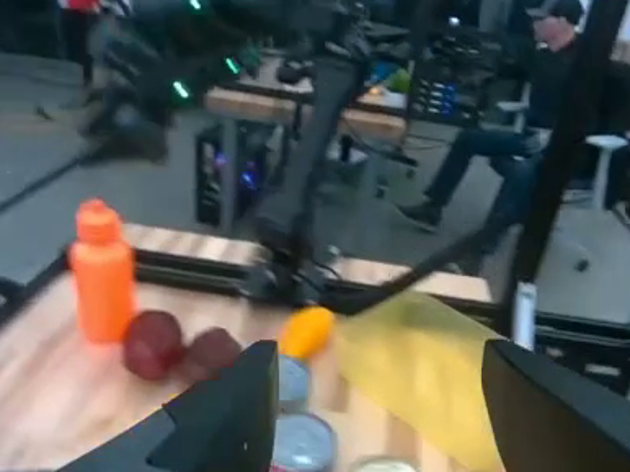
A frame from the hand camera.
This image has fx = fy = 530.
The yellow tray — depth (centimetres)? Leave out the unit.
76.5
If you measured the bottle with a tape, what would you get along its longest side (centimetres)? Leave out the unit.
20.3
